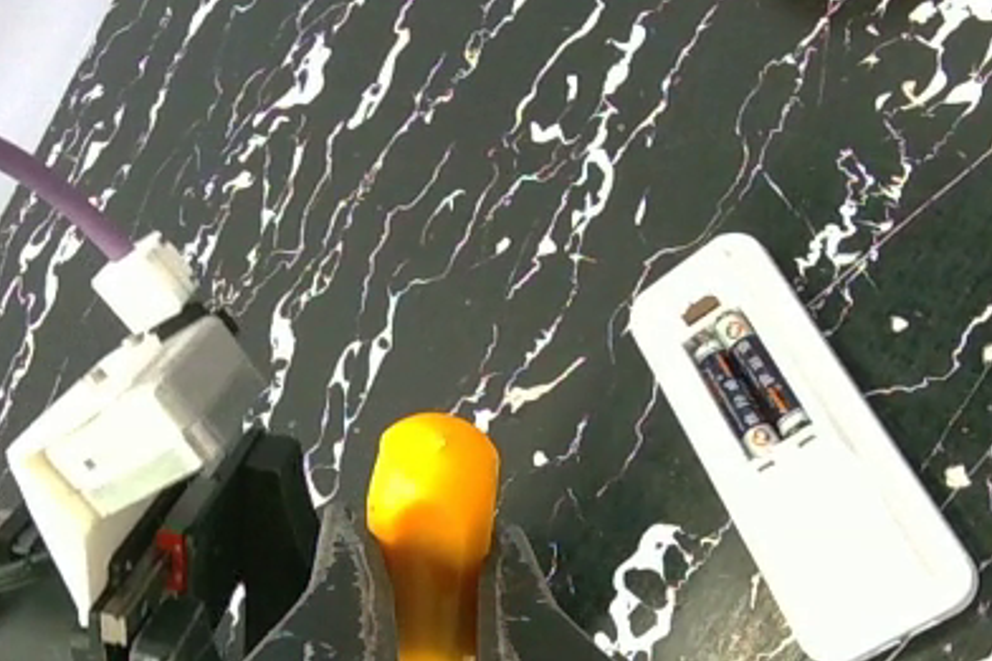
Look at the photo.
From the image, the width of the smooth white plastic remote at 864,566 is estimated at 4.7 cm.
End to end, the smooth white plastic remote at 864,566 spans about 13.0 cm.
